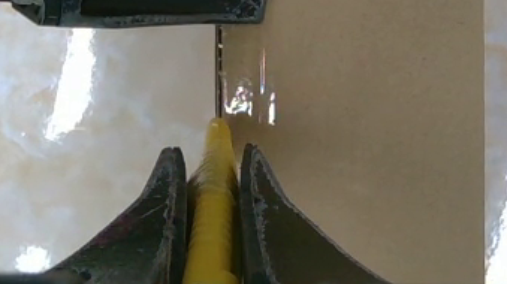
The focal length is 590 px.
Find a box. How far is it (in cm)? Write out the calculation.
Pixel: (353, 85)
Opposite edges: (217, 85), (482, 85)
Size in pixels = 482 - 217 = 265 px
True size ≈ 9.2 cm
Depth = focal length * true size / size in pixels = 590 * 9.2 / 265 = 20.5 cm
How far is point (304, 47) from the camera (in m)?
0.21
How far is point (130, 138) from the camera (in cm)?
27.4
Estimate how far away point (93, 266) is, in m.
0.08
